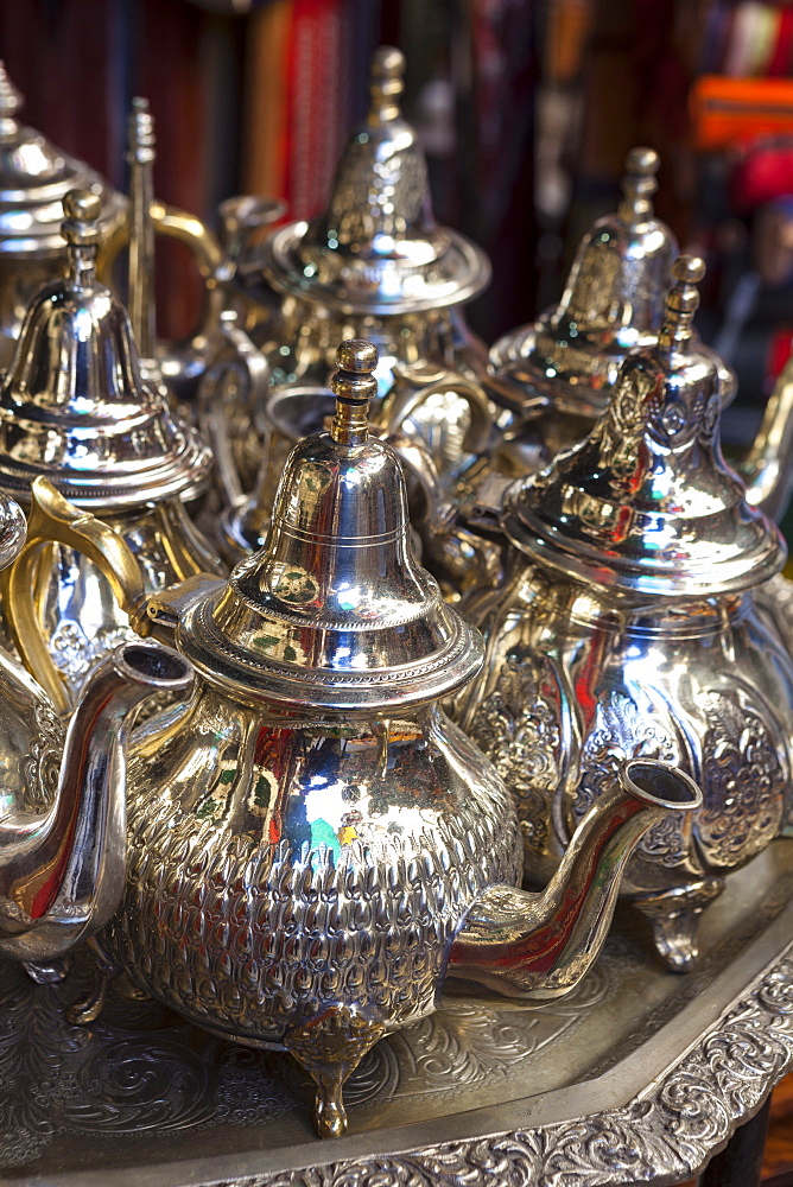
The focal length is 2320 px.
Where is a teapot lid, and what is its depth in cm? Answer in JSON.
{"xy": [335, 584], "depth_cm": 66.3}
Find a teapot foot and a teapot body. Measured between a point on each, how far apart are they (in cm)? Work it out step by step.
Teapot foot: pixel (332, 1059), depth ~ 68.1 cm
Teapot body: pixel (303, 864), depth ~ 66.1 cm
Offset across the image ~ 6.0 cm
Depth offset = 68.1 - 66.1 = 2.0 cm
Distance = sqrt(offset across the image**2 + depth offset**2) = sqrt(6.0**2 + 2.0**2) = 6.3 cm
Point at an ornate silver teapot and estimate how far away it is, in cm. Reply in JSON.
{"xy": [337, 786], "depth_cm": 66.9}
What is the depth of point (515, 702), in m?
0.763
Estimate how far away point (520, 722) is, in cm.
75.9
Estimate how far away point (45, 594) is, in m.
0.751
